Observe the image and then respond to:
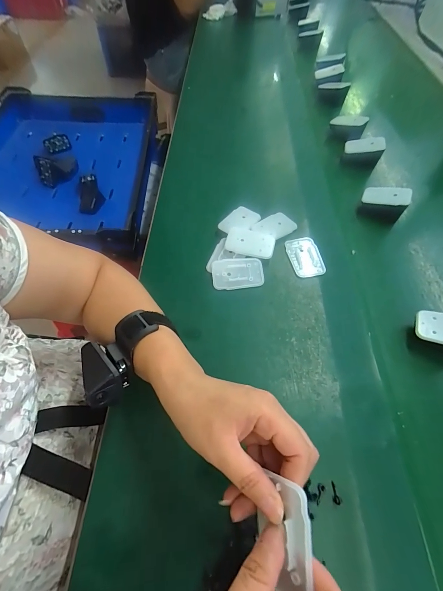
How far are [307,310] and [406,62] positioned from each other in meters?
1.01

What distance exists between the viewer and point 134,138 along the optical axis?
0.86m

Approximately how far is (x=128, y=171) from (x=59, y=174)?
0.19 meters

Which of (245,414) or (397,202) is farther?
(397,202)

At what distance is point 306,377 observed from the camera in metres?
0.31

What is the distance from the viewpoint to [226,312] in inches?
14.22

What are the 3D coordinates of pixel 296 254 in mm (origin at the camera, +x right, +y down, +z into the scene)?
(108, -59, 402)

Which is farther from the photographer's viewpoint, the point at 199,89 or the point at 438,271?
the point at 199,89

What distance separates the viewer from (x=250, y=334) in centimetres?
34.6

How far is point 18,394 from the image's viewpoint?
0.688ft

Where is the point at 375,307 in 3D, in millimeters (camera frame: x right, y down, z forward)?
(206, 17, 374)

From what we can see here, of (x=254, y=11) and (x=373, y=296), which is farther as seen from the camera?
(x=254, y=11)

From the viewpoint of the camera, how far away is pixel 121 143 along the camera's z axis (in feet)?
2.70

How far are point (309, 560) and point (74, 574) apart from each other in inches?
7.91

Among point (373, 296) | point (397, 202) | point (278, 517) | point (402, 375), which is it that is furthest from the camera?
point (397, 202)

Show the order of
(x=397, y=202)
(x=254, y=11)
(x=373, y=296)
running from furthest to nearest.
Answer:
1. (x=254, y=11)
2. (x=397, y=202)
3. (x=373, y=296)

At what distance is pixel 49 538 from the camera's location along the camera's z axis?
0.875ft

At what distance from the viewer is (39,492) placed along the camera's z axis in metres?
0.27

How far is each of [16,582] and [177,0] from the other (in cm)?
132.1

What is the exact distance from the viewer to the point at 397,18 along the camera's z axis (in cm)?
94.5

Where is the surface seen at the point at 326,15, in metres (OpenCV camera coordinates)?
(0.507, -1.354, 1.348)

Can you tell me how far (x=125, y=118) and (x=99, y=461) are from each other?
0.96 metres

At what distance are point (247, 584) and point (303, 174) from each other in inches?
27.58
